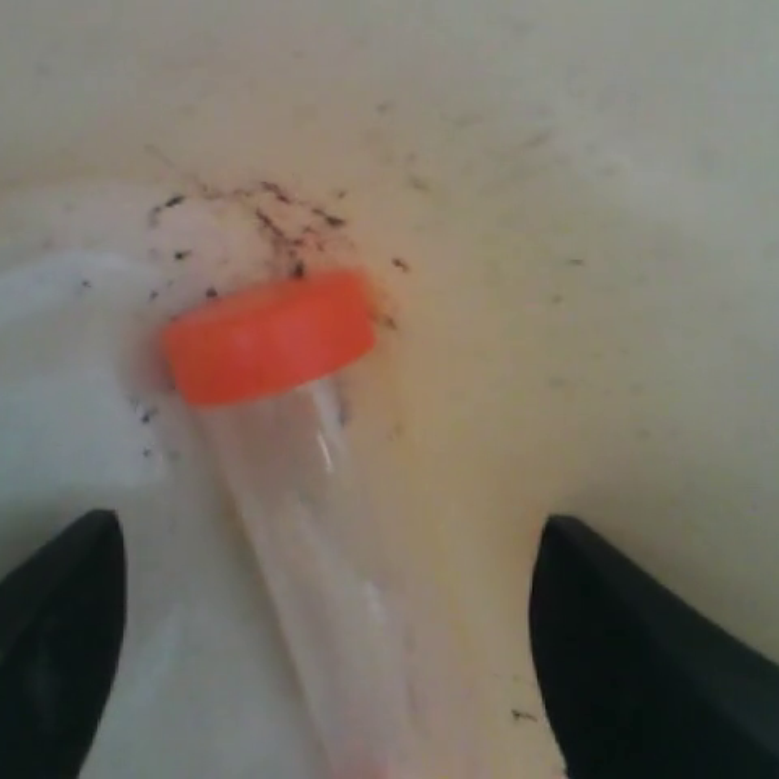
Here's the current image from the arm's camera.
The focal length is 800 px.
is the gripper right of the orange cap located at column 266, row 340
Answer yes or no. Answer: Yes.
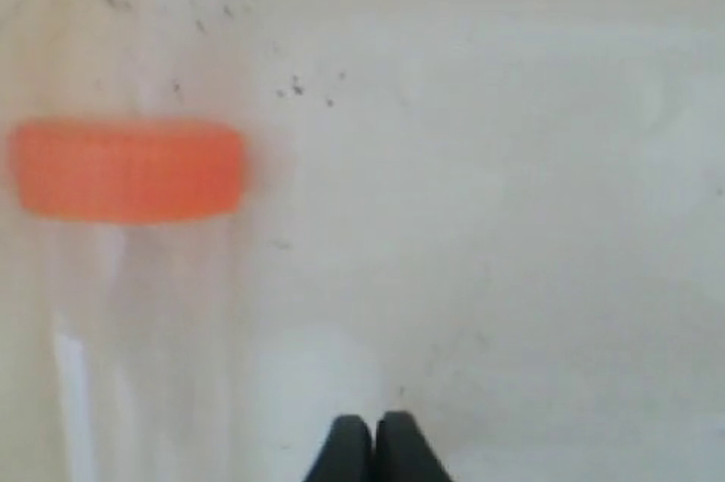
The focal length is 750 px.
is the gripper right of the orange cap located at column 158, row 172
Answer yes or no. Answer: Yes.
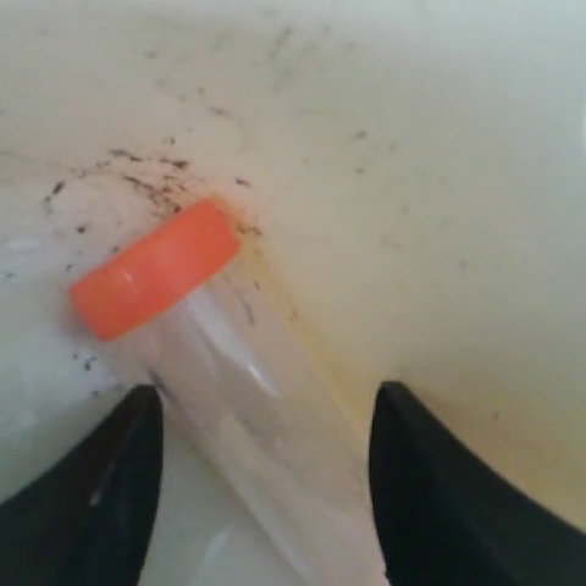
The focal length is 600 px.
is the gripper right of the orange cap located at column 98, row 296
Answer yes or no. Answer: Yes.
